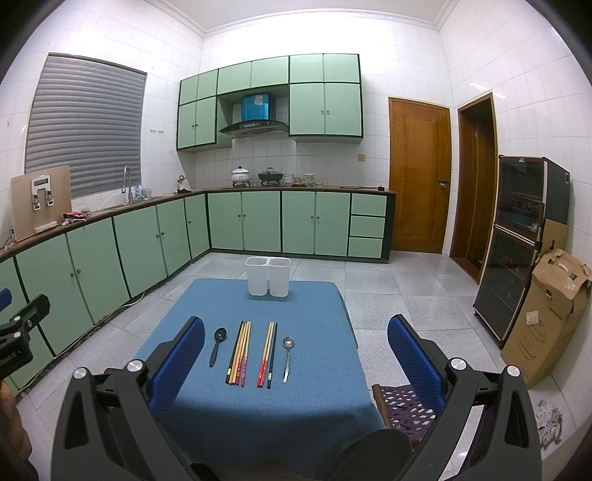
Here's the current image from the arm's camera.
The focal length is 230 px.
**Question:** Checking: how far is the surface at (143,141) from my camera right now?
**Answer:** About 194 centimetres

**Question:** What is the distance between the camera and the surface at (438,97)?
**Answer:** About 205 centimetres

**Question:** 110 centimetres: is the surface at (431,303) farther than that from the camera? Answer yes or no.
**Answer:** Yes

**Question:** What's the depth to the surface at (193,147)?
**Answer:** About 252 centimetres

